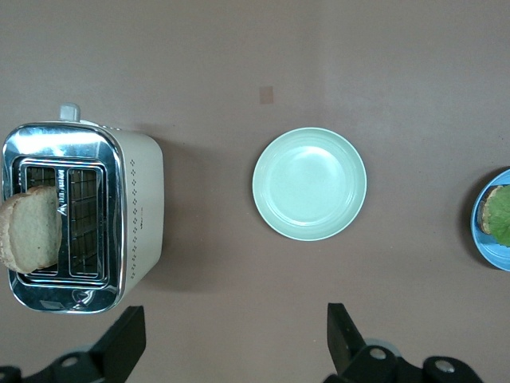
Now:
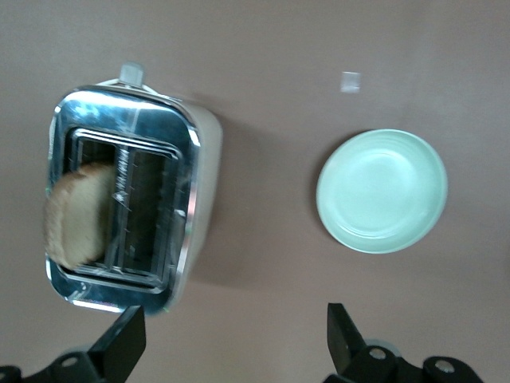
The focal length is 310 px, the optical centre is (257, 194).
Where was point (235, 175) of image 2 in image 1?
[181, 188]
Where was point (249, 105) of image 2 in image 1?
[184, 127]
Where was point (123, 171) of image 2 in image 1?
[63, 188]
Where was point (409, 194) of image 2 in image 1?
[337, 183]
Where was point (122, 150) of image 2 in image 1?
[59, 170]
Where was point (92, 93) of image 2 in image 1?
[30, 129]
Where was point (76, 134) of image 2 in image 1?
[21, 163]
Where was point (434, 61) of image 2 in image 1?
[334, 67]
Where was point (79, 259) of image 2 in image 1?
[32, 266]
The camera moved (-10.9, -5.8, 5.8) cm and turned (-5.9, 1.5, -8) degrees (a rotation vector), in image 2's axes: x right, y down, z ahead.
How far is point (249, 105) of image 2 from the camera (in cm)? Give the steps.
In image 1: (184, 127)
Lens distortion: small
Corrected for the turn = (184, 127) rotated by (5.9, -1.5, 8) degrees = (186, 82)
Disparity in x = 186 - 249 = -63 px
Pixels from centre = 186 - 257 = -71 px
Depth = (focal length * move right - pixels from centre * move ahead) / disparity = (310 * (-10.9) - (-71) * 5.8) / (-63) = (-3379 - (-411.8)) / (-63) = -2967.2 / (-63) = 47.1 cm
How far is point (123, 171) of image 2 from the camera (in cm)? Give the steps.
In image 1: (63, 188)
Lens distortion: small
Corrected for the turn = (63, 188) rotated by (5.9, -1.5, 8) degrees = (54, 127)
Disparity in x = 54 - 123 = -69 px
Pixels from centre = 54 - 257 = -203 px
Depth = (focal length * move right - pixels from centre * move ahead) / disparity = (310 * (-10.9) - (-203) * 5.8) / (-69) = (-3379 - (-1177.4)) / (-69) = -2201.6 / (-69) = 31.9 cm
